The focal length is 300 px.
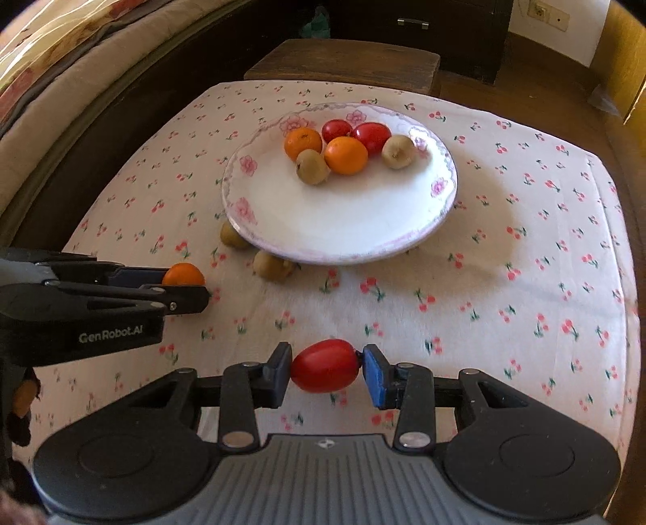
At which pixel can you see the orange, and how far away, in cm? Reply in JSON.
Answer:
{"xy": [183, 274], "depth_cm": 20.0}

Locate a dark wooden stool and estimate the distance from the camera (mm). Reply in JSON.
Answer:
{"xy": [342, 60], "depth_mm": 360}

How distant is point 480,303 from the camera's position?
192 millimetres

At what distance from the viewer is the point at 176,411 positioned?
62 mm

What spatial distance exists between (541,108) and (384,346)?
0.997 meters

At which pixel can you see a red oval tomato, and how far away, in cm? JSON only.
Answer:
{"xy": [326, 366], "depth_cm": 13.3}

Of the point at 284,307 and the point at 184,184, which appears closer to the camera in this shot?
the point at 284,307

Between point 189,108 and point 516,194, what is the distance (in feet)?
1.406

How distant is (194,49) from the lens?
35.3 cm

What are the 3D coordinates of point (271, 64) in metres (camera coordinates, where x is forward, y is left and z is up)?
(0.375, 0.086, 0.337)

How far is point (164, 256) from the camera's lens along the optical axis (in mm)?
234

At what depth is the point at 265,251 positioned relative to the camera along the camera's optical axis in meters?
0.202

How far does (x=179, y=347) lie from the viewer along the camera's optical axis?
199 millimetres

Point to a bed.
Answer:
(59,72)

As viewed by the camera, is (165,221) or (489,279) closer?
(489,279)

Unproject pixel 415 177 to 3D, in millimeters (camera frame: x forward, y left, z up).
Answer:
(235, -75, 86)

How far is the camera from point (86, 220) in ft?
0.871

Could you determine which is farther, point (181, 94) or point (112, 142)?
point (181, 94)

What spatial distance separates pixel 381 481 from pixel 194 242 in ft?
0.784

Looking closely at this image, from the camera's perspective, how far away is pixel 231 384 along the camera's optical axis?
8.2cm

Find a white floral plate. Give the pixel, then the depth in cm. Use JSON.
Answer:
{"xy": [347, 225], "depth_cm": 22.4}

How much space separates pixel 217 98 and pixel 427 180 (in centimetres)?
32.6
